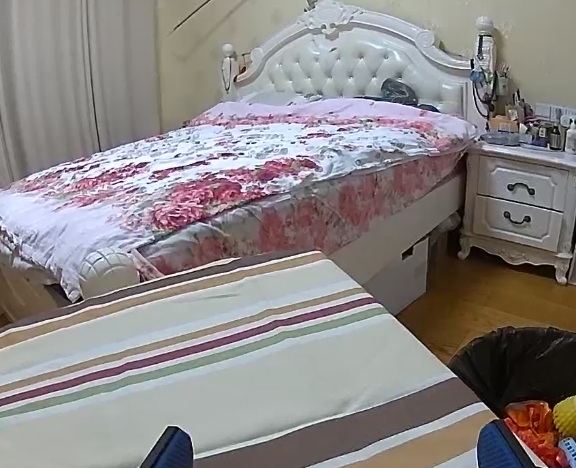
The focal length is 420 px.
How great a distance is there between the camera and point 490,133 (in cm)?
176.0

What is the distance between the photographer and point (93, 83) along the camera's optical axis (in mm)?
2738

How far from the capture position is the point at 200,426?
9.98 inches

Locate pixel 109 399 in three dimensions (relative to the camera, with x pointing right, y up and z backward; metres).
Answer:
(-0.143, -0.121, -0.287)

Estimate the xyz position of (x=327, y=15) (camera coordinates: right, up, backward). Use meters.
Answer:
(0.199, 1.371, -2.332)

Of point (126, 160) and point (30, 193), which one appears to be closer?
point (30, 193)

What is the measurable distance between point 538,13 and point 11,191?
2533 millimetres

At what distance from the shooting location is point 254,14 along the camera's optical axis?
275.4 cm

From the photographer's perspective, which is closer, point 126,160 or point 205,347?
point 205,347

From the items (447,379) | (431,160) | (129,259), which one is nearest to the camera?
(447,379)

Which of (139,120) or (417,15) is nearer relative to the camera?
(417,15)

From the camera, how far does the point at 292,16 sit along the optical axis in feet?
8.445

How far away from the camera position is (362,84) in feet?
7.597

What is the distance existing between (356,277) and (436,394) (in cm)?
94.7

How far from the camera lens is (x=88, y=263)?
1.807ft

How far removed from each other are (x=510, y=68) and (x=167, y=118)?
8.533ft

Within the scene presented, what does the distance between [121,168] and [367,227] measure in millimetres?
797

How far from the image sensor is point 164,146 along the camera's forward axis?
1725 mm

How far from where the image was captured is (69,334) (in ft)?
1.261

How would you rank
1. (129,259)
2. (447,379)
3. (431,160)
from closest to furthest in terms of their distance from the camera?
1. (447,379)
2. (129,259)
3. (431,160)

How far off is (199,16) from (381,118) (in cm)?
211.3

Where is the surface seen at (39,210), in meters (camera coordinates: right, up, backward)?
(-0.625, 0.091, -0.921)

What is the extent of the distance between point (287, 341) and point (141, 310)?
172 mm
